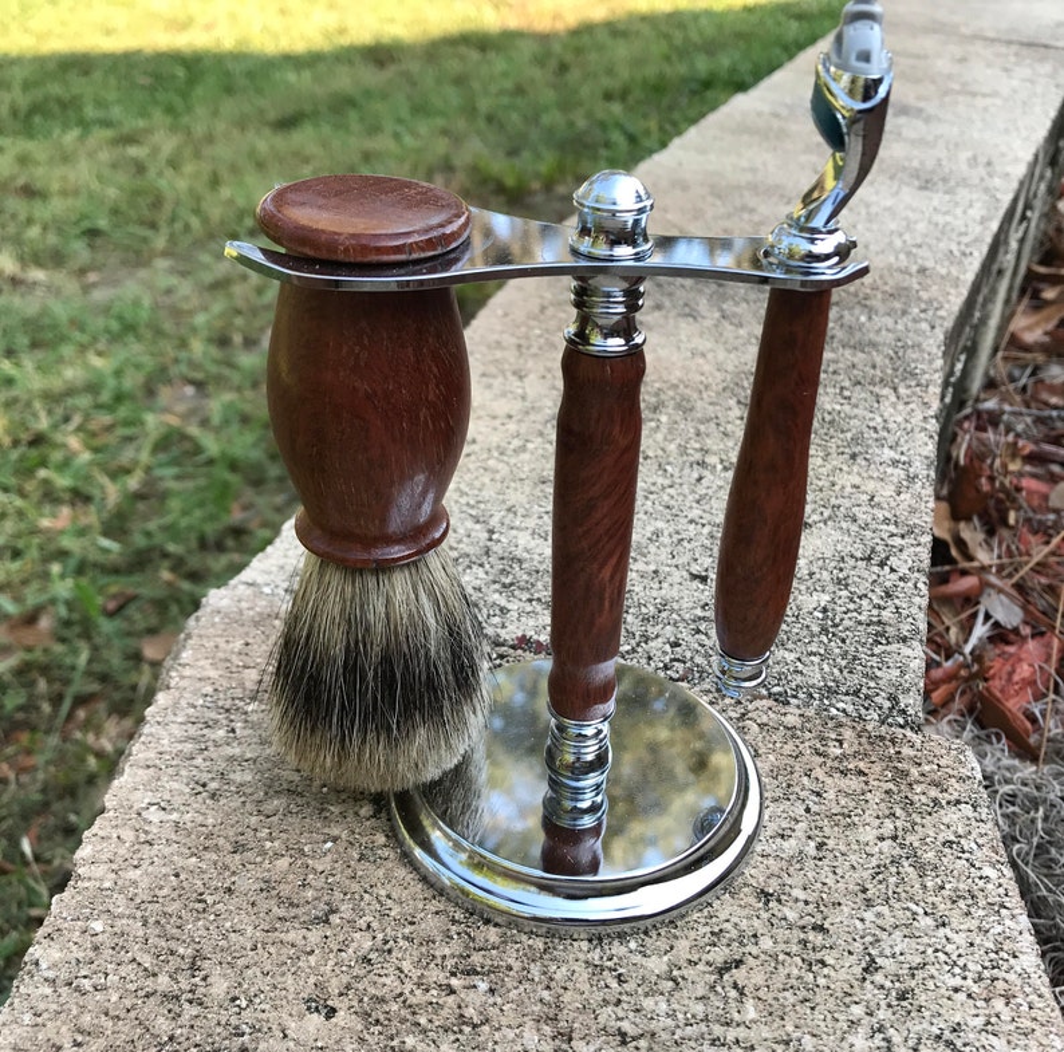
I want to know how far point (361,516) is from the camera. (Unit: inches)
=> 12.6 in.
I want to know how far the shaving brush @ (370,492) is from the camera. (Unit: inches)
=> 12.4 in.
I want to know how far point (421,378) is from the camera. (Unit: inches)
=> 12.2 in.
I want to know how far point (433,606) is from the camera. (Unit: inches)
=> 13.6 in.
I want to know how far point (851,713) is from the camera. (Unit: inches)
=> 15.6 in.
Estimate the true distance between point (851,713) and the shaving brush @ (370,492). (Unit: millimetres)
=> 139 mm.
